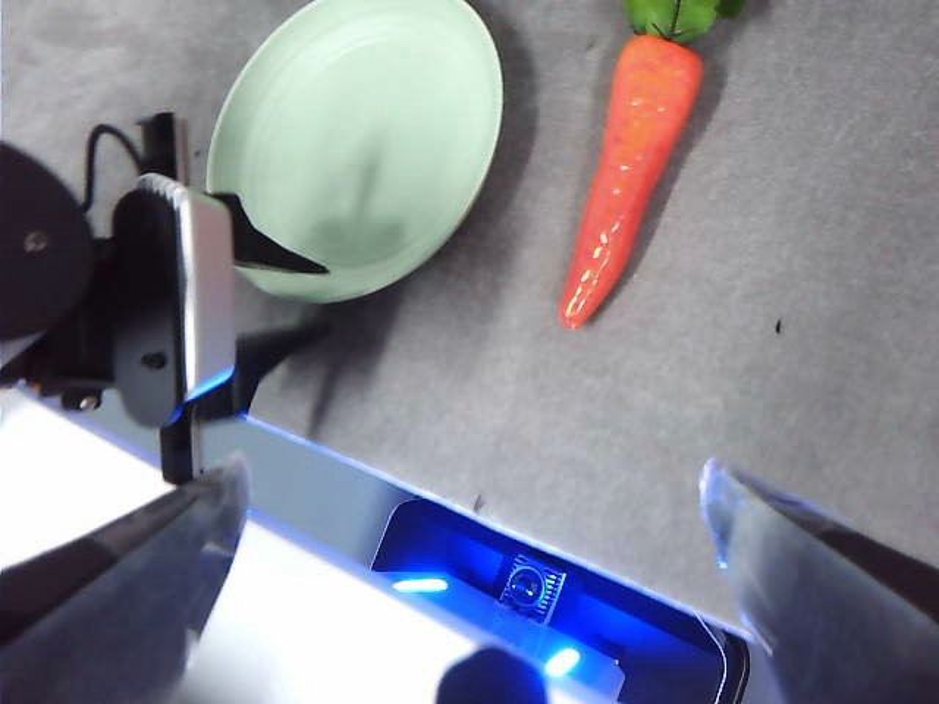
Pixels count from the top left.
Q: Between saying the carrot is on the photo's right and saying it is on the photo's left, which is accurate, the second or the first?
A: the first
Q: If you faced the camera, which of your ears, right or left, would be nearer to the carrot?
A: left
